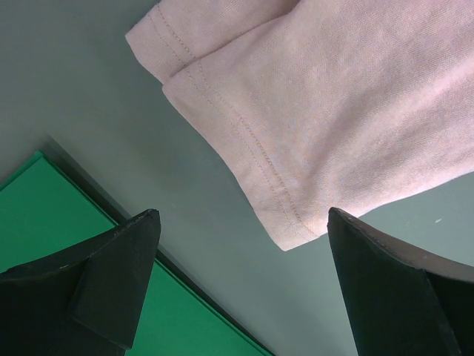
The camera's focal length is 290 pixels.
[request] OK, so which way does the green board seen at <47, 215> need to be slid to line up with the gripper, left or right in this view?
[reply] right
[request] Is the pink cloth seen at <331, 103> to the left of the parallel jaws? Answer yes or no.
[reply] no
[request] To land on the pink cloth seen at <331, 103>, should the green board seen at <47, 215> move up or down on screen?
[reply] up
